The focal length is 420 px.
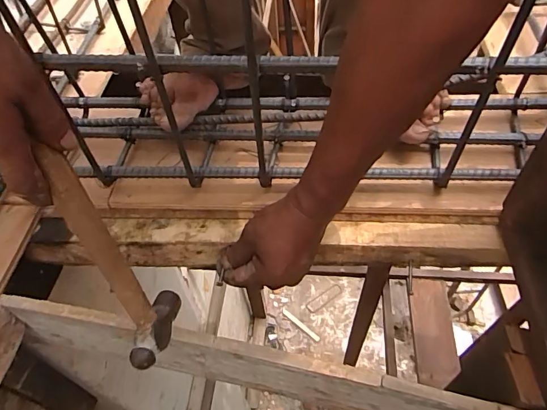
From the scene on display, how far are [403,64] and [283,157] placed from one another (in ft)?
0.98

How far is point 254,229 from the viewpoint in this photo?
42.0cm

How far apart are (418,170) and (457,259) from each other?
0.11 metres

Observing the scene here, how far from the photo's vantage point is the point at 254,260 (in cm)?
42.3

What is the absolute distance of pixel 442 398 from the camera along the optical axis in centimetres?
37.5

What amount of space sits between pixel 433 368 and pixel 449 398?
1200 millimetres

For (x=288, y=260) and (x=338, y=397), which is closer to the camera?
(x=288, y=260)

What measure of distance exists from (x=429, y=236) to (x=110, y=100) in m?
0.45

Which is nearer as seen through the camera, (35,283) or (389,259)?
(389,259)

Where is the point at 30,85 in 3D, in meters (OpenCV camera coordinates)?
(-0.157, -0.078, 0.272)

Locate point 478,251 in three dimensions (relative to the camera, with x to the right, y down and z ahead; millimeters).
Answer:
(228, 51, 467)

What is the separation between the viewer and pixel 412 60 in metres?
0.26

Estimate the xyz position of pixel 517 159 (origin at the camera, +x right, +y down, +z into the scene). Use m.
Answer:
(0.297, -0.055, 0.511)

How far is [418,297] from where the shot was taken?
1.56 meters

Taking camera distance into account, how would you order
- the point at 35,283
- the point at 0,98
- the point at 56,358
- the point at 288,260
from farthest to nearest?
the point at 56,358
the point at 35,283
the point at 288,260
the point at 0,98

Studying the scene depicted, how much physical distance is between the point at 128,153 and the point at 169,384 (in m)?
0.94

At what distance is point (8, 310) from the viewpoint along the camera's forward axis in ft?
1.54

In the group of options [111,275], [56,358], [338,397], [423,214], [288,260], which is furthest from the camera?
[56,358]

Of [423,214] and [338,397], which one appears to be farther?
[423,214]

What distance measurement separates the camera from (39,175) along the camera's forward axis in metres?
0.30

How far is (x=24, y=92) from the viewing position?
268 millimetres

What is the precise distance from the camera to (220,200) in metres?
0.51

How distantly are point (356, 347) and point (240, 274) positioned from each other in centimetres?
184.0
